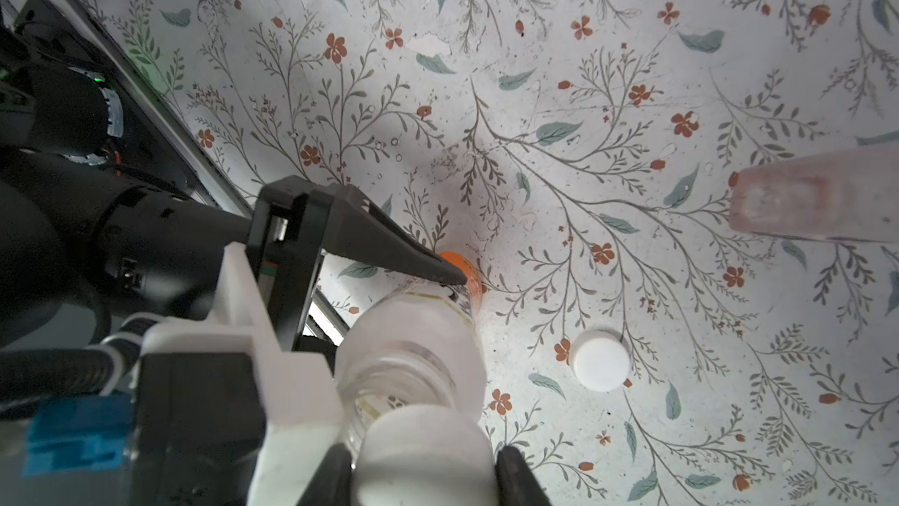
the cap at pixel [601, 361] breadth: 3.9 cm
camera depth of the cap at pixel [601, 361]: 25.9 cm
